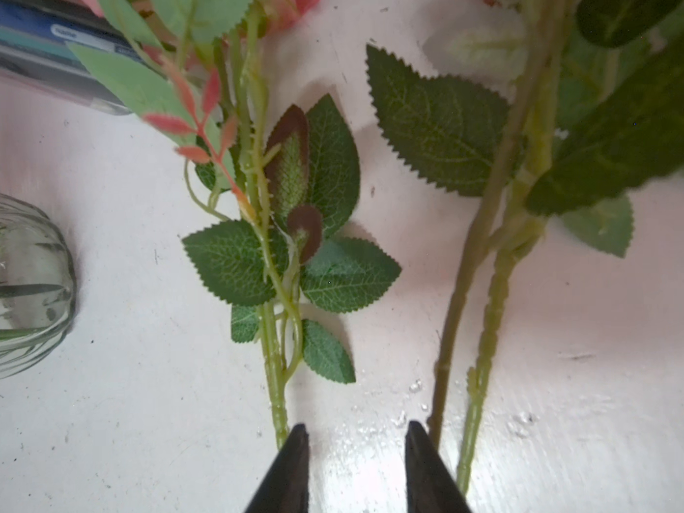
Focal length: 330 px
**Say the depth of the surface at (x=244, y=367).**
About 16.8cm.

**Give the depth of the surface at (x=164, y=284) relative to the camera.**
18.6cm.

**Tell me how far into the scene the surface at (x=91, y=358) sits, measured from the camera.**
The surface at (x=91, y=358) sits about 21.8cm away.

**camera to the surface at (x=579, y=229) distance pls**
About 10.2cm from the camera.

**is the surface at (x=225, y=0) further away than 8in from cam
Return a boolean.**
False

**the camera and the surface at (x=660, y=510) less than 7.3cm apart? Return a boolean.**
False

